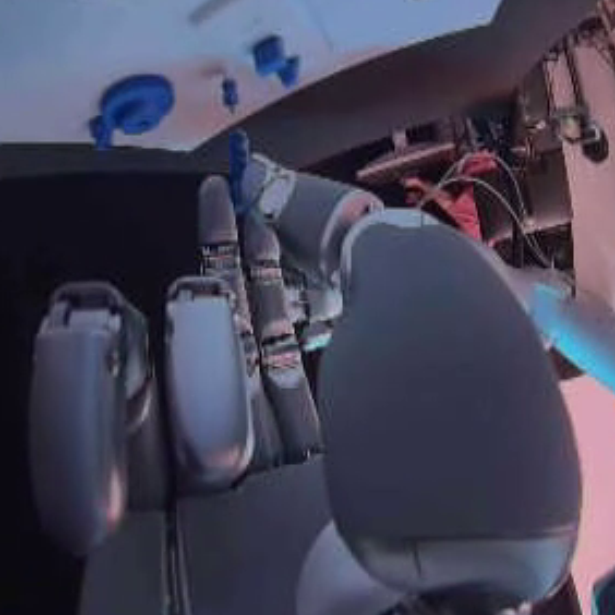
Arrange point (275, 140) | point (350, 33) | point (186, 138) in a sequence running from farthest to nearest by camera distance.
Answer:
point (275, 140) > point (186, 138) > point (350, 33)

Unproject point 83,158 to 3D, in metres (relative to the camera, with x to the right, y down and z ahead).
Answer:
(-0.263, -0.134, 0.270)

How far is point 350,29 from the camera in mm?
197

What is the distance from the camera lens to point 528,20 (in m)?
0.20

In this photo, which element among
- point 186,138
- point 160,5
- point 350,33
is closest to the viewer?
point 160,5

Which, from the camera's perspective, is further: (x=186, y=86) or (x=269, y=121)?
(x=269, y=121)

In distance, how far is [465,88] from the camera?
0.40m

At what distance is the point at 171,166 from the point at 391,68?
355mm

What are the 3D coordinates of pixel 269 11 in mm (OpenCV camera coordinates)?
(-28, -157, 157)

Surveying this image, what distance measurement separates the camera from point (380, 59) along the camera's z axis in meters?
0.27

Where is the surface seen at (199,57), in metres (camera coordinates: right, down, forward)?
(-0.085, -0.151, 0.185)

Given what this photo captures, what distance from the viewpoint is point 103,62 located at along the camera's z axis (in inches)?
5.57

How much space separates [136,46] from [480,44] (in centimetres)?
35.7

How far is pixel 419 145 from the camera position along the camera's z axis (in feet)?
4.91

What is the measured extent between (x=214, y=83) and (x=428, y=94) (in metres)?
0.35

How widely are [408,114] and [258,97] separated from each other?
1.115 ft

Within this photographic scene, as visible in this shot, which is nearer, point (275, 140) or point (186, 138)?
point (186, 138)

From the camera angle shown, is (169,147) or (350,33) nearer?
(350,33)

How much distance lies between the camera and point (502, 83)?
1.300ft

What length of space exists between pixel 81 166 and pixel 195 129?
15.0cm

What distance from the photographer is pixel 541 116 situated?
40.52 inches

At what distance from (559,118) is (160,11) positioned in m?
1.62

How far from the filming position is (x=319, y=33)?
0.20 m
